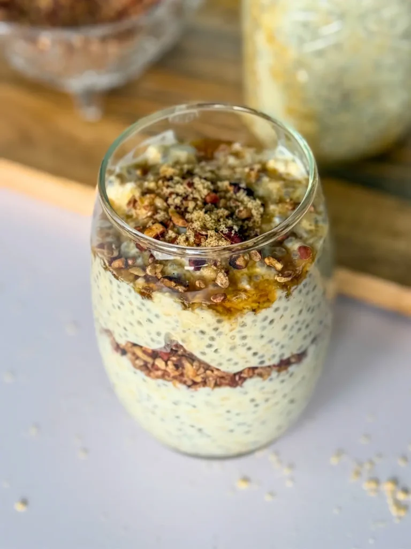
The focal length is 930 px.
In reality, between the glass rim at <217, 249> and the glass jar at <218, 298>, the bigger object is the glass jar.
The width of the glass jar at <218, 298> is 78 mm.
